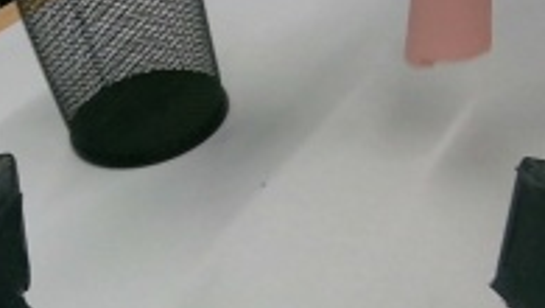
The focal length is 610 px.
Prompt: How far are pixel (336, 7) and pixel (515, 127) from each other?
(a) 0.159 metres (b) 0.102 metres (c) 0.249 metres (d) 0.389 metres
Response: a

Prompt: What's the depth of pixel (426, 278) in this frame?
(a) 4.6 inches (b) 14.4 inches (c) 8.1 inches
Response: c

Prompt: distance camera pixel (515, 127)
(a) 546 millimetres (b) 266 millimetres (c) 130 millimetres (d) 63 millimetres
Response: b

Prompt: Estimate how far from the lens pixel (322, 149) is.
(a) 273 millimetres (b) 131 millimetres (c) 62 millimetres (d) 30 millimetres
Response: a

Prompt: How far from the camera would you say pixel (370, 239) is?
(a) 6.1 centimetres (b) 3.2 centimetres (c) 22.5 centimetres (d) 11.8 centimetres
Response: c

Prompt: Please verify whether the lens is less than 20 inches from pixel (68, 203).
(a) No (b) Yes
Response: b

